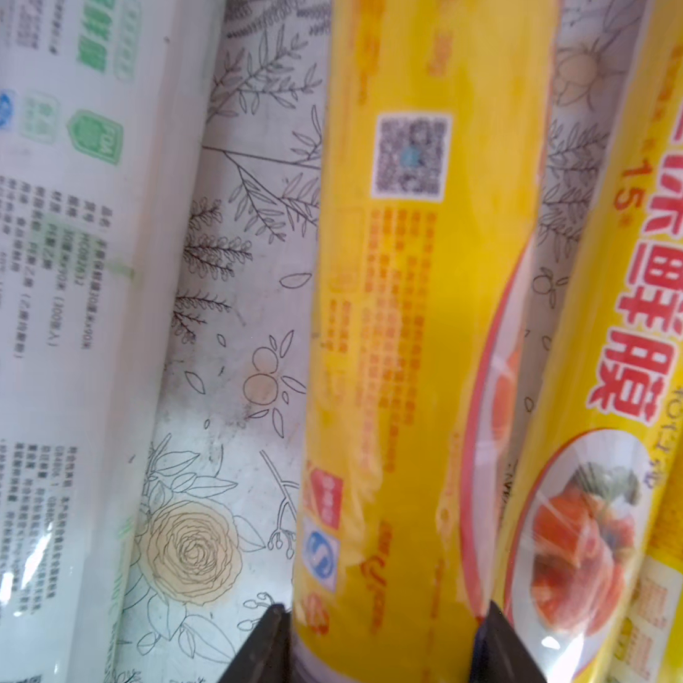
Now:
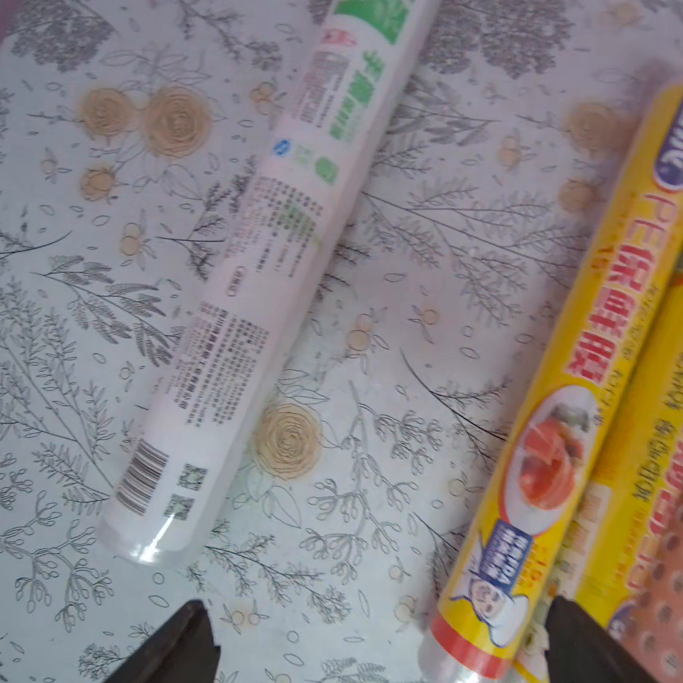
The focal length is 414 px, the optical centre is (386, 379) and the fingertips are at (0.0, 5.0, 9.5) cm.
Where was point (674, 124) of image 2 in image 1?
out of view
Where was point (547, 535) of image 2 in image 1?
[587, 672]
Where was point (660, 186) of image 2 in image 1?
out of view
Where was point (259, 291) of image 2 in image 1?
[32, 388]
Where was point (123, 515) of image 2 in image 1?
out of view
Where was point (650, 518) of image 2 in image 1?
out of view
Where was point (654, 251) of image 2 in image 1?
out of view
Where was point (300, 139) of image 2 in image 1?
[27, 87]
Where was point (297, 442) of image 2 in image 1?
[206, 552]
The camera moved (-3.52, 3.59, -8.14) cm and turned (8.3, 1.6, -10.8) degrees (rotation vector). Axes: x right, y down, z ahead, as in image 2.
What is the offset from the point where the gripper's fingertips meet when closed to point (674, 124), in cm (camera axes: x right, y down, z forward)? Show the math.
Match in image 1: out of view, so can't triangulate
Estimated depth: about 19.4 cm
Right of the camera: about 13.5 cm
Down from the camera: about -11.3 cm
Offset = (right, down, depth) - fingertips = (13.5, -11.3, 19.4) - (0.0, 5.0, 9.5) = (13.5, -16.3, 9.9) cm
Between the fingers? no
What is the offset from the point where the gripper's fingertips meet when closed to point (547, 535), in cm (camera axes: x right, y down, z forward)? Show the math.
Match in image 1: (587, 672)
Lens distortion: small
Without the rotation = (587, 672) rotated by (-8.3, -1.6, 10.8) degrees = (527, 806)
Disparity in y = 806 - 535 = 271 px
Pixels from centre = 806 - 379 = 427 px
Depth = (focal length * move down - pixels from centre * move ahead) / disparity = (414 * 3.59 - 427 * (-8.14)) / 271 = (1486.26 - (-3475.78)) / 271 = 4962.04 / 271 = 18.3 cm
Right of the camera: about 7.1 cm
Down from the camera: about 6.4 cm
Offset = (right, down, depth) - fingertips = (7.1, 6.4, 18.3) - (0.0, 5.0, 9.5) = (7.1, 1.4, 8.8) cm
Between the fingers? no
